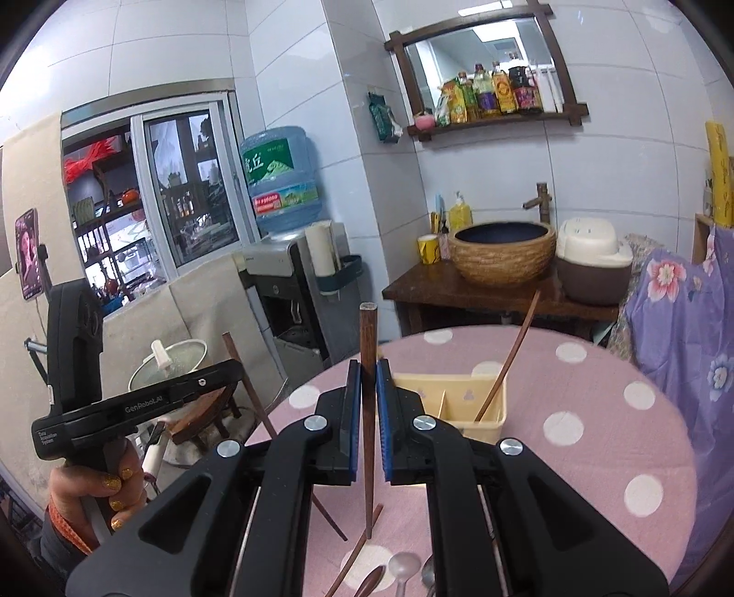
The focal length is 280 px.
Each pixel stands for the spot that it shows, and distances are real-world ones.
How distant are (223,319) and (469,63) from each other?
4.843ft

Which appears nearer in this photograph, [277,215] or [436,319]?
[277,215]

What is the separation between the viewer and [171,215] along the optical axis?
0.90 meters

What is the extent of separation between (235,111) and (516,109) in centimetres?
114.8

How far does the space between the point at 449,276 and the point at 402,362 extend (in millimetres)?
494

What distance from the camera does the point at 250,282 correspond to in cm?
111.9

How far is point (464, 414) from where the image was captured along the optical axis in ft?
1.01

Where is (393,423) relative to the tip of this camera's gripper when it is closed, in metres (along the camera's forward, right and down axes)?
(-0.051, 0.007, 0.001)

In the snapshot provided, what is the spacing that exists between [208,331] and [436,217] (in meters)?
1.06

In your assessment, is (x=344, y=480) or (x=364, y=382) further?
(x=364, y=382)

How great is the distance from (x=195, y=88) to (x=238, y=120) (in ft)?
0.89

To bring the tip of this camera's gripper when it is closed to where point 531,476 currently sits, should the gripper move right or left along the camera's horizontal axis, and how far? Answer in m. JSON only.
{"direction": "right", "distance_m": 0.041}

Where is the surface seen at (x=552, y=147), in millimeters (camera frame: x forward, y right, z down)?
(795, 703, -568)

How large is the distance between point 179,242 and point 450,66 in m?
1.35

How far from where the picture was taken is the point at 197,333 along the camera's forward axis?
0.94 meters

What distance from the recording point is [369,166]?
36.14 inches

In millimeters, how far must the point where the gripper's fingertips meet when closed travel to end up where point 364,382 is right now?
12

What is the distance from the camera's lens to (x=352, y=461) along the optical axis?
0.222 ft

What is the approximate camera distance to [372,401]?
0.389ft

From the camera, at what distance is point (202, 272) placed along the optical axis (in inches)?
37.75

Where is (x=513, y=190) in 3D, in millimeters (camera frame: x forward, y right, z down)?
(976, 588, -430)

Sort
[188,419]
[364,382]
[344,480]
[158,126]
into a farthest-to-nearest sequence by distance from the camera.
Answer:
1. [158,126]
2. [188,419]
3. [364,382]
4. [344,480]

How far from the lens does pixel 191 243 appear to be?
985mm

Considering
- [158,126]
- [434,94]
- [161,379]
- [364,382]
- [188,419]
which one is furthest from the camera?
[434,94]

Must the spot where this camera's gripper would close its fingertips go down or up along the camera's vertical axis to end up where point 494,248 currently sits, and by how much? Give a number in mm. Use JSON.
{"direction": "up", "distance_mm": 173}

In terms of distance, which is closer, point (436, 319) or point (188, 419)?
point (188, 419)

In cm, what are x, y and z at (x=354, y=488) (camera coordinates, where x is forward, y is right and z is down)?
(33.7, -1.8, 27.4)
